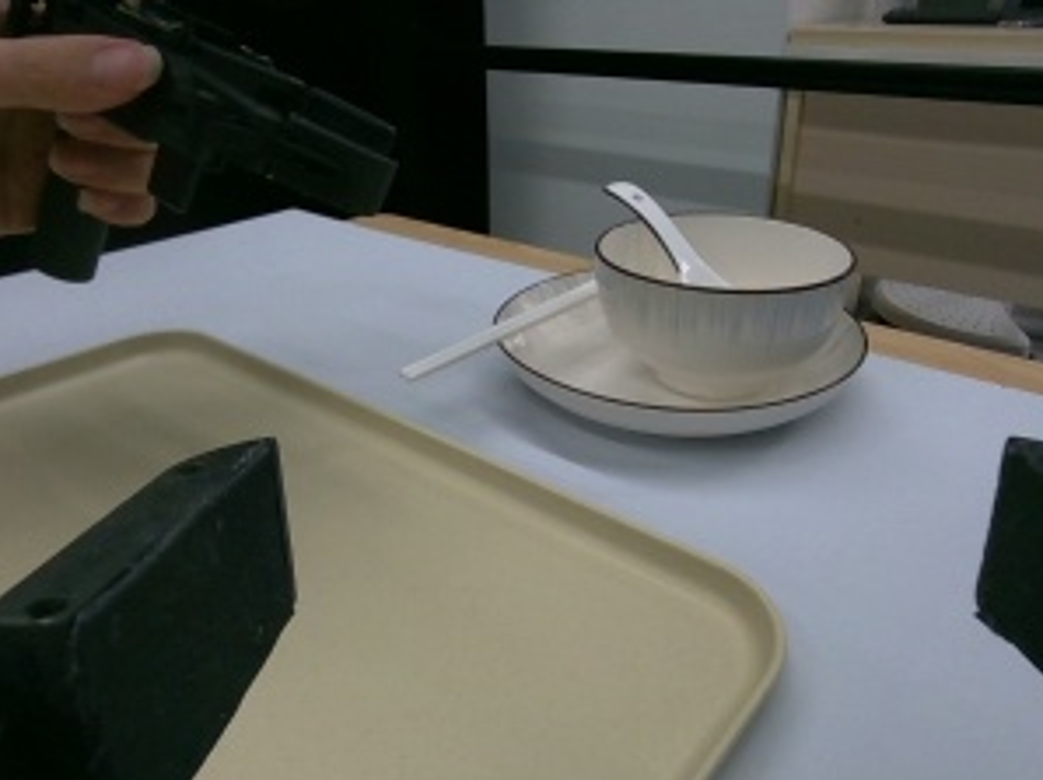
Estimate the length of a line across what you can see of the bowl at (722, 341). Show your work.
Real span ≈ 9.9 cm
Edges: (603, 306), (841, 306)
Apparent span = 841 - 603 = 238 px
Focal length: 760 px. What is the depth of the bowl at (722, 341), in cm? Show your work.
Depth = focal length × real span / apparent span = 760 × 9.9 / 238 = 31.6 cm
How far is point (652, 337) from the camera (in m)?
0.323
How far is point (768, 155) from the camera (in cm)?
160.4
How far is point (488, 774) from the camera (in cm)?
19.0
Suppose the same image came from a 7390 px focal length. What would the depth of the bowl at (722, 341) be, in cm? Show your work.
Depth = focal length × real span / apparent span = 7390 × 9.9 / 238 = 307.4 cm
